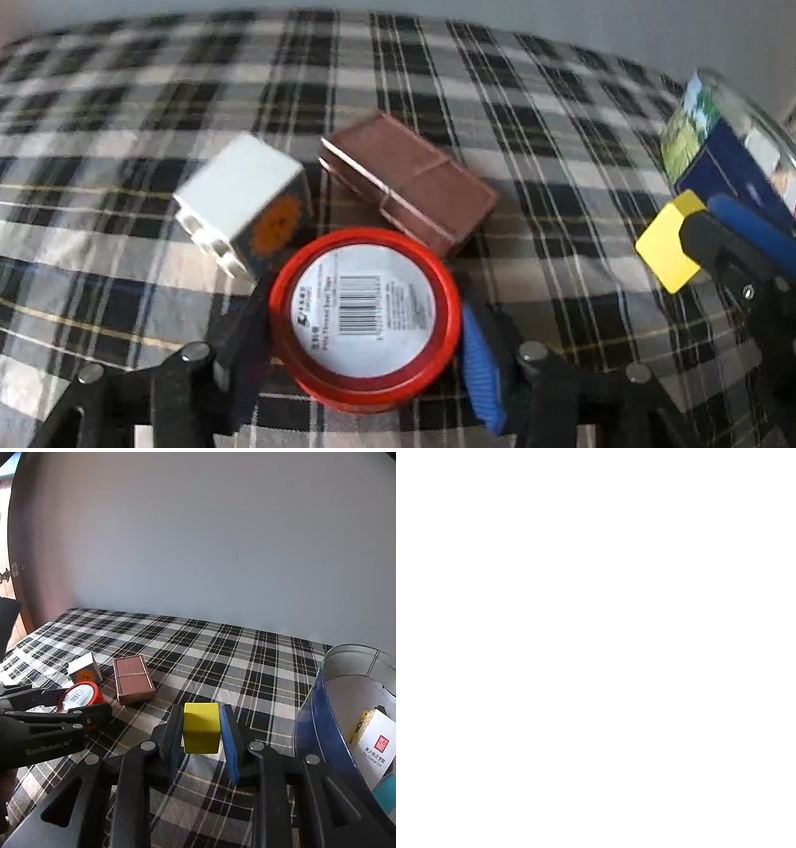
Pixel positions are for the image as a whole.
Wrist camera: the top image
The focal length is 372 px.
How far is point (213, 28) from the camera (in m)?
0.27
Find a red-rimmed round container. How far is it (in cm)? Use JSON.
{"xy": [366, 327], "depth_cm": 9.4}
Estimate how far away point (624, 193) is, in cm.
18.9
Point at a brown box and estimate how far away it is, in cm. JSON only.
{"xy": [408, 185], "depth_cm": 14.8}
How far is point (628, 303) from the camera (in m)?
0.14
